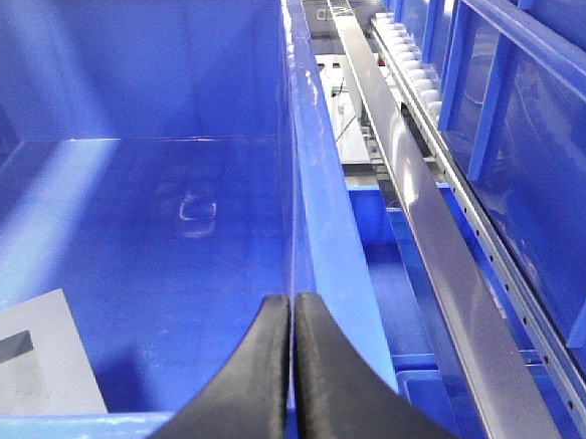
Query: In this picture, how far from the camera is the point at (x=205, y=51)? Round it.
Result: 49 centimeters
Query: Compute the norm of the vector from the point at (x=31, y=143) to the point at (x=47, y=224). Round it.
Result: 16 centimeters
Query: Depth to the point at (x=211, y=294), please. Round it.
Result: 37 centimeters
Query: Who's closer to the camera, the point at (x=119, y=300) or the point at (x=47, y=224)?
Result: the point at (x=119, y=300)
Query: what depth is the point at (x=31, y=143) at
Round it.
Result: 54 centimeters
